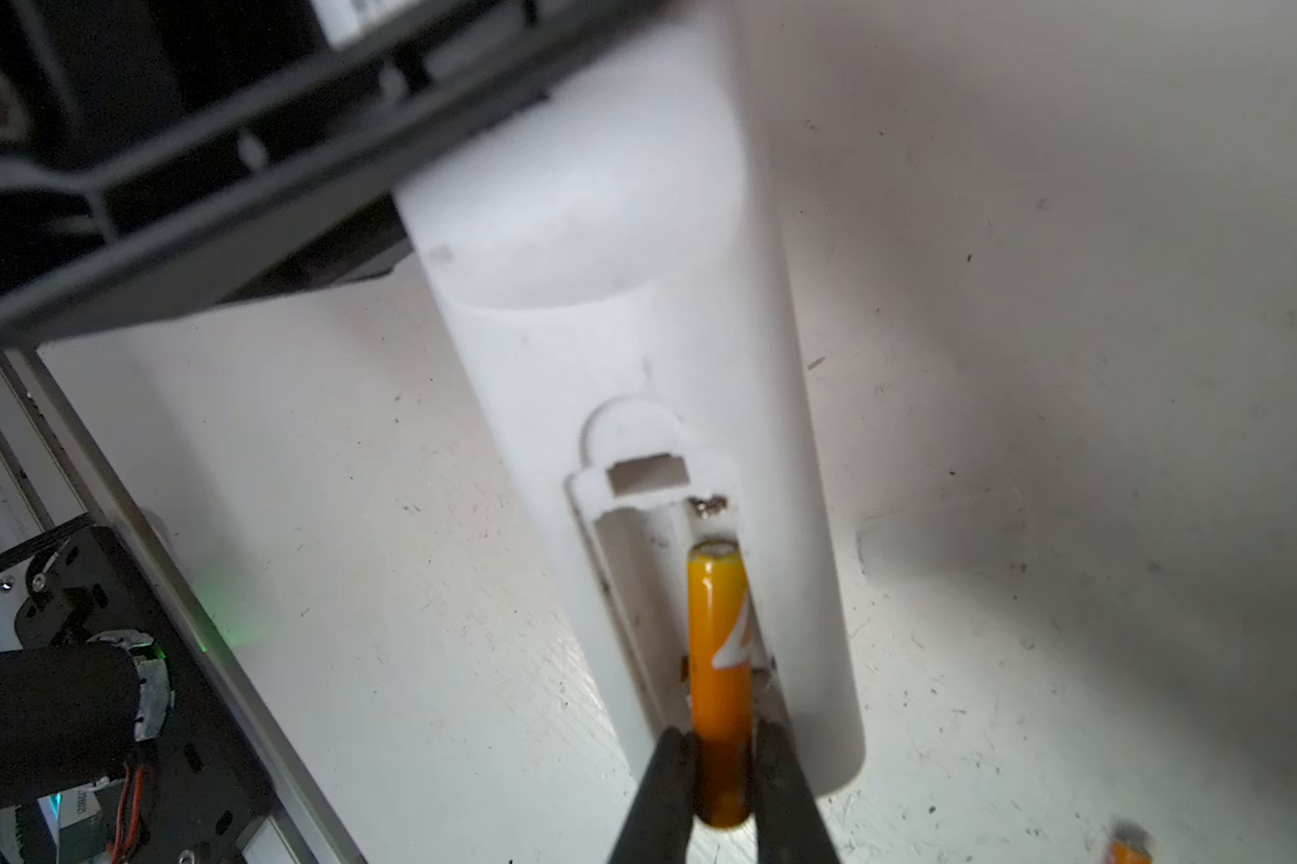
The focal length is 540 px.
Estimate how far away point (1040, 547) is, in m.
0.197
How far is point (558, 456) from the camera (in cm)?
7.9
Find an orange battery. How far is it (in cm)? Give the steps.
Position in the image: (717, 575)
Edges: (718, 541), (723, 827)
Size in the image = √((723 − 718)² + (827 − 541)²) = 286 px
Actual size ≈ 4.4 cm
Distance = focal length × actual size / size in the image = 540 × 4.4 / 286 = 8.3 cm
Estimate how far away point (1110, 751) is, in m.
0.182
